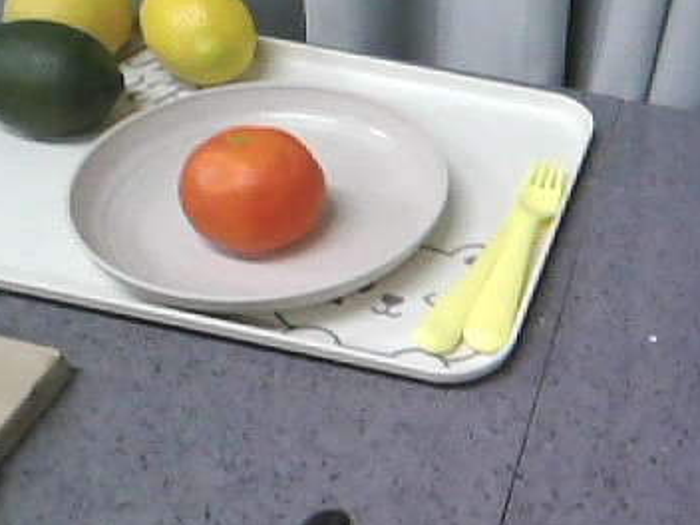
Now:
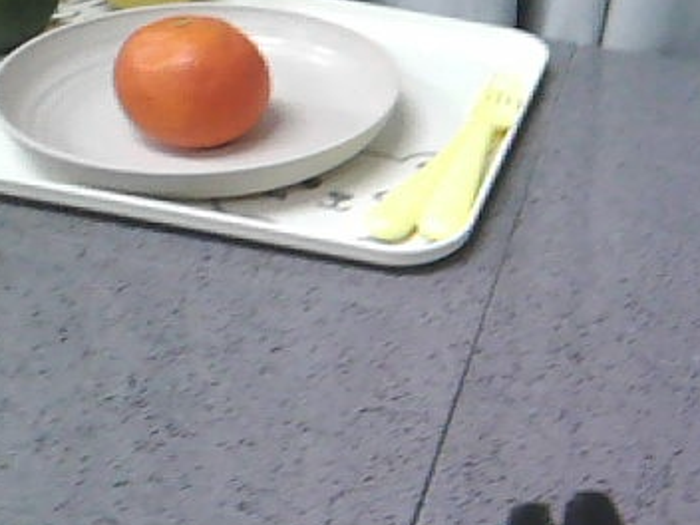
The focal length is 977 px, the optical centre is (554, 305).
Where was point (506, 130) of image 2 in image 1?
[550, 218]
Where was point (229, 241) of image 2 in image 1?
[290, 354]
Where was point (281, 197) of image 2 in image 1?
[338, 303]
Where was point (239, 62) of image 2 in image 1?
[297, 177]
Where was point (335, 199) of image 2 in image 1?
[387, 304]
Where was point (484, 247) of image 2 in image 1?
[527, 355]
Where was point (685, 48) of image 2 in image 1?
out of view
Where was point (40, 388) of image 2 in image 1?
[126, 523]
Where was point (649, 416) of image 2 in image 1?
out of view
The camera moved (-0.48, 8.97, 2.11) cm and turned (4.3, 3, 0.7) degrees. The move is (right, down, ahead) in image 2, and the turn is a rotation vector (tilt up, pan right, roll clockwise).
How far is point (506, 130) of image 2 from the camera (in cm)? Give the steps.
Match in image 1: (550, 218)
Lens distortion: small
Corrected for the turn = (550, 218) rotated by (-4.3, -3, -0.7) degrees = (498, 292)
Shift in y = 292 - 130 = 162 px
Pixels from centre = 292 - 305 = -13 px
Depth = (focal length * move down - pixels from centre * move ahead) / shift = (977 * 8.97 - (-13) * 2.11) / 162 = (8763.69 - (-27.43)) / 162 = 8791.12 / 162 = 54.3 cm
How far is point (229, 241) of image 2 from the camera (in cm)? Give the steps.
Match in image 1: (290, 354)
Lens distortion: small
Corrected for the turn = (290, 354) rotated by (-4.3, -3, -0.7) degrees = (233, 433)
Shift in y = 433 - 241 = 192 px
Pixels from centre = 433 - 305 = 128 px
Depth = (focal length * move down - pixels from centre * move ahead) / shift = (977 * 8.97 - 128 * 2.11) / 192 = (8763.69 - 270.08) / 192 = 8493.61 / 192 = 44.2 cm
